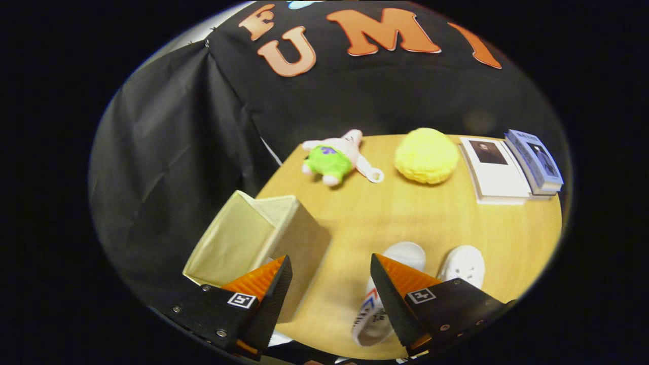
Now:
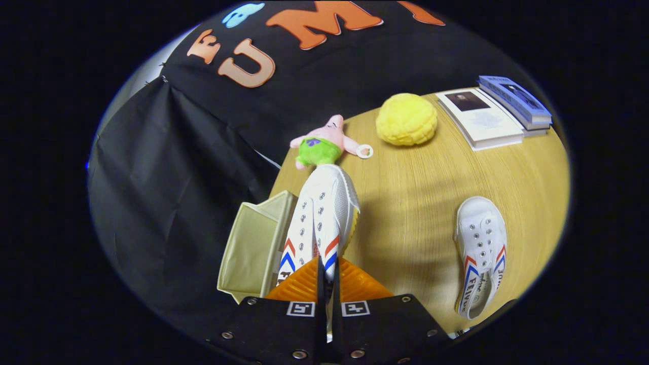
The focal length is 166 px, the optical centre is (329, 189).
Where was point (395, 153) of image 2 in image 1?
[404, 186]
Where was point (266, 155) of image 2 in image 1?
[270, 146]
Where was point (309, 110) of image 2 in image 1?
[331, 115]
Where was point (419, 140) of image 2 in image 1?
[432, 181]
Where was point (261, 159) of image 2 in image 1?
[265, 149]
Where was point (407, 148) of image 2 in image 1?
[418, 184]
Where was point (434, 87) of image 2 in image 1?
[460, 129]
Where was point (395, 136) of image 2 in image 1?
[412, 170]
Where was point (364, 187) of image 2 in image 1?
[365, 212]
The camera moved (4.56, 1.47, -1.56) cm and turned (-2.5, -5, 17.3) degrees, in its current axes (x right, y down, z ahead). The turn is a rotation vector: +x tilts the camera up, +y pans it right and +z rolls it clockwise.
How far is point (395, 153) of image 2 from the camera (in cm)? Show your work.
Same point in image 1: (404, 186)
Lens distortion: too large to triangulate
Depth by eye ≈ 40.6 cm
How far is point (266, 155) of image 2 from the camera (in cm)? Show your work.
Same point in image 1: (270, 146)
Lens distortion: too large to triangulate
Depth by eye ≈ 119.3 cm
